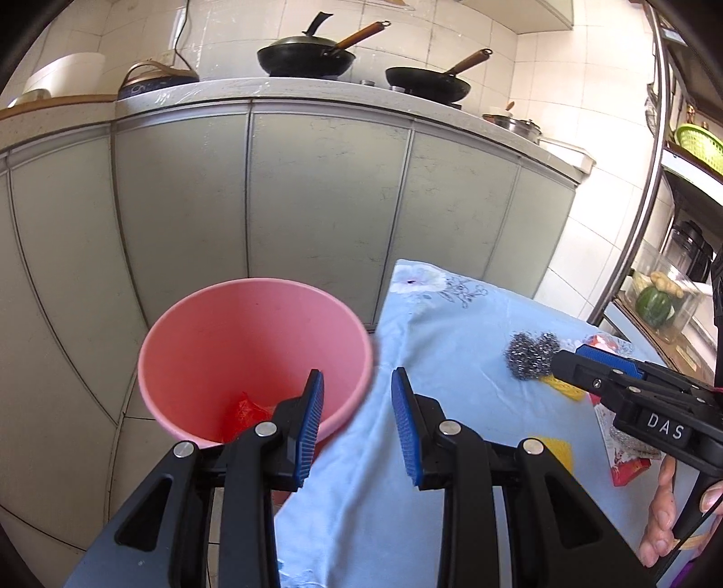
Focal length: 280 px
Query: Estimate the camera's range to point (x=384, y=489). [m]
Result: 0.162 m
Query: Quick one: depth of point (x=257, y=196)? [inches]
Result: 24.4 in
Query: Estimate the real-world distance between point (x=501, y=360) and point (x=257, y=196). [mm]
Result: 629 mm
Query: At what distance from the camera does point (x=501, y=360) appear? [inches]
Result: 11.4 in
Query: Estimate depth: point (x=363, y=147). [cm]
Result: 61.0 cm
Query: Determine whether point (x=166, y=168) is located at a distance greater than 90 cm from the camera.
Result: no
